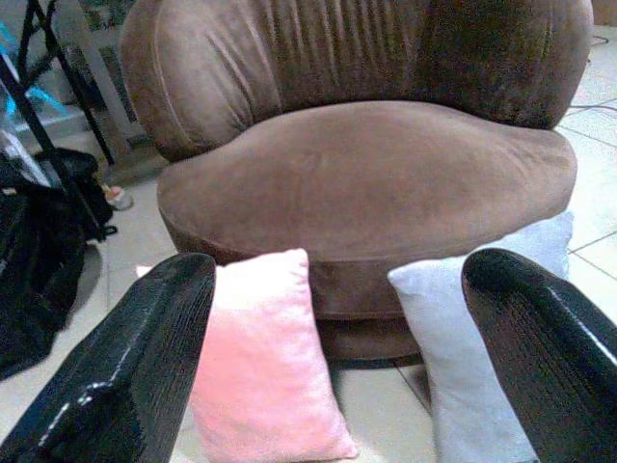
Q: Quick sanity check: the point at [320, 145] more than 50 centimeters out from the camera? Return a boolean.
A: True
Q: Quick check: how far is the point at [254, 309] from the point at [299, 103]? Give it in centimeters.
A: 57.4 centimeters.
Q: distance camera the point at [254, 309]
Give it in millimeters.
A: 526 millimeters.
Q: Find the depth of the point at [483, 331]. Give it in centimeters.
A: 9.6 centimeters.
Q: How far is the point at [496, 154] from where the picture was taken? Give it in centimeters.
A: 64.6 centimeters.
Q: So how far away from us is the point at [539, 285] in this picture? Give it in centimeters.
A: 7.4 centimeters.
